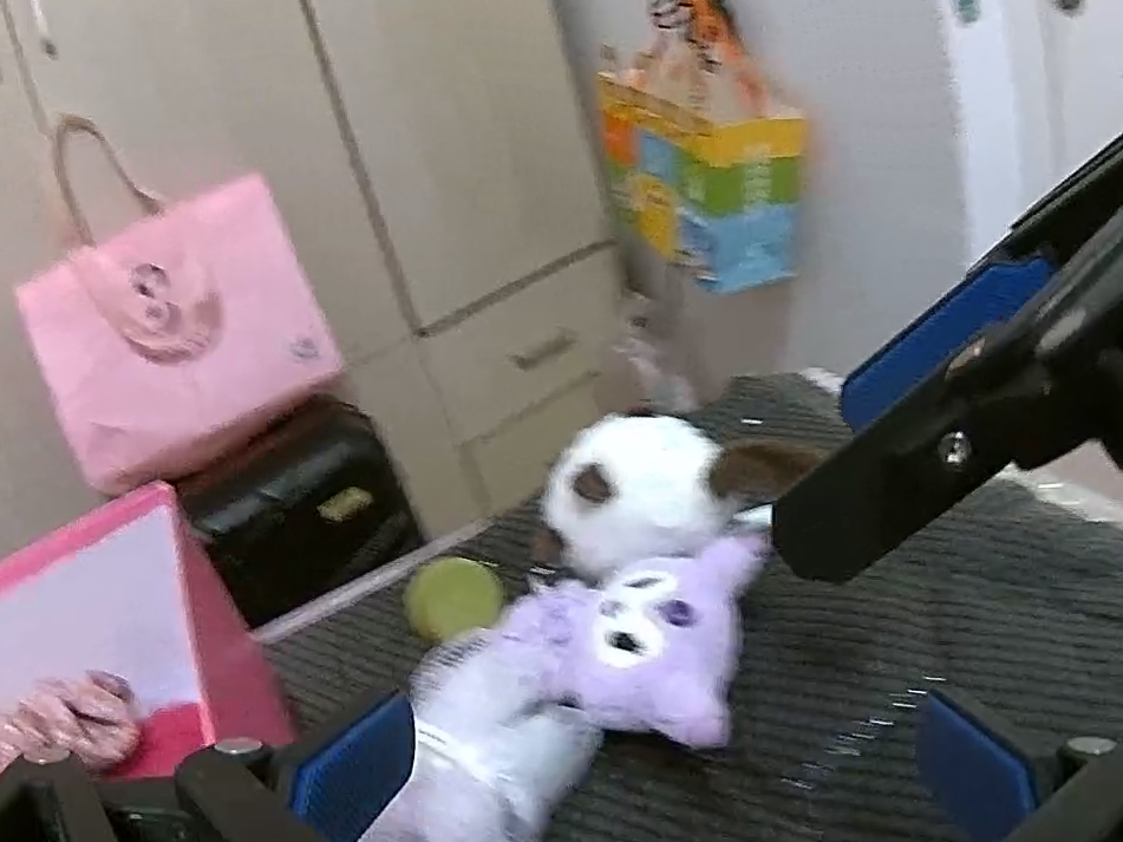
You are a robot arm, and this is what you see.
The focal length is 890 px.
Width-wise, the white-and-brown plush located at (646, 483) comes in at 0.058 m.
A string stretched from the white-and-brown plush located at (646, 483) to the purple plush located at (646, 654) would measure 0.072 m.
The Euclidean distance from the green ball located at (451, 595) to the colourful bag located at (705, 170) measures 0.638 m.
